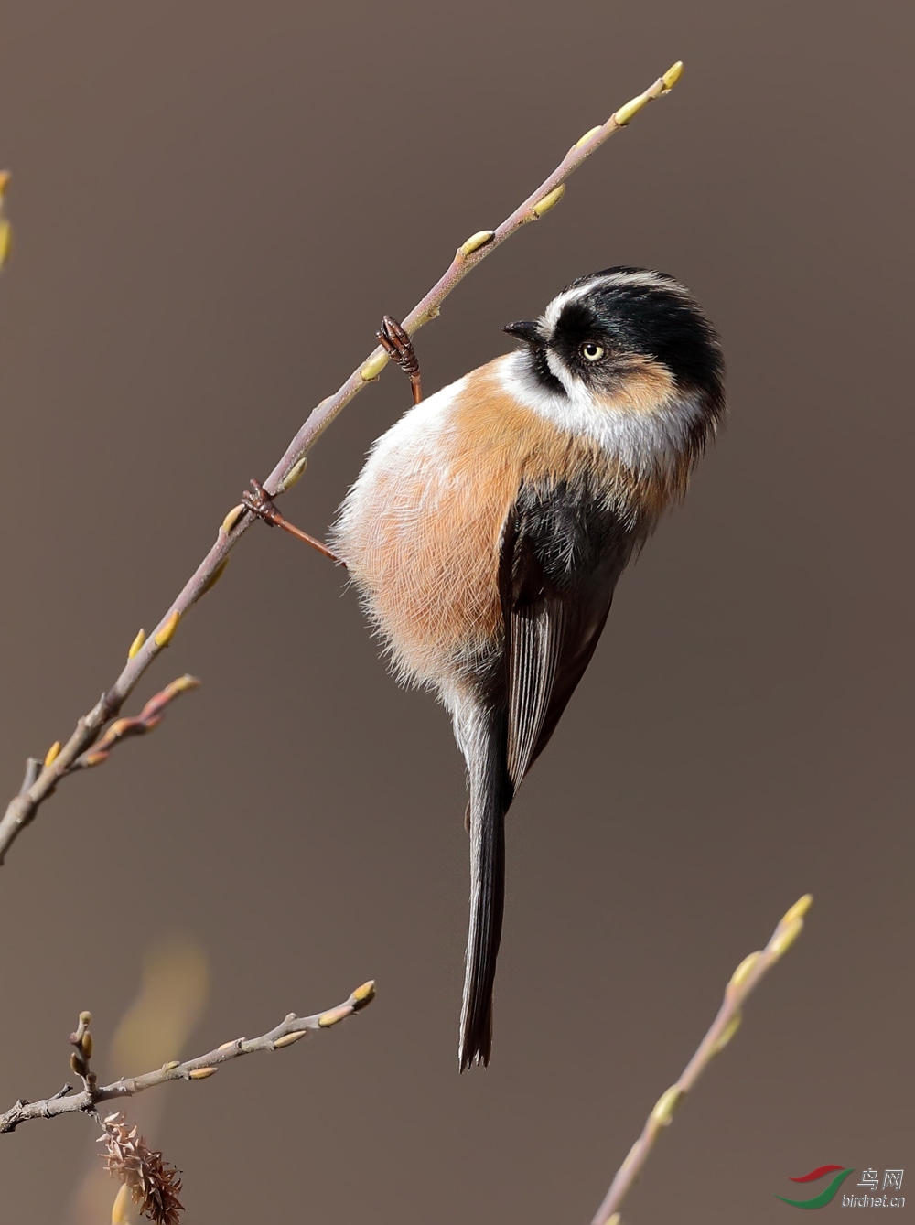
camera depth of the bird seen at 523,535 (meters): 0.216
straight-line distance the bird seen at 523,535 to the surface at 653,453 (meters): 0.020
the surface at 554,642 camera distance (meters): 0.218
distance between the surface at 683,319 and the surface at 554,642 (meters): 0.044
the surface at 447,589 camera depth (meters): 0.216
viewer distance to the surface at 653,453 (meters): 0.215
